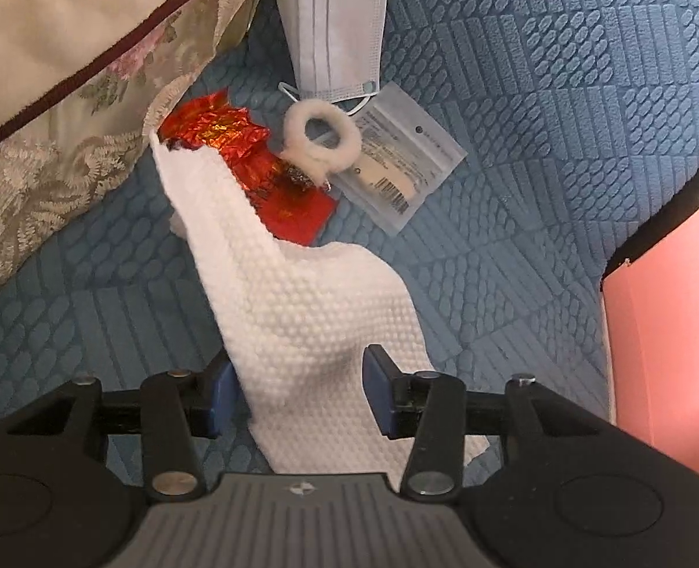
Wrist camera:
- Which one is closer to the lens, point (x=27, y=143) or point (x=518, y=77), in this image?
= point (x=27, y=143)
- Less than 49 cm between the lens and point (x=615, y=201)? Reply YES or NO.
= YES
- Quick one: point (x=73, y=5) nearer the lens than point (x=242, y=40)? Reply YES or NO.
= YES
- Figure out whether point (x=346, y=53) or point (x=29, y=243) is nearer the camera.
= point (x=29, y=243)
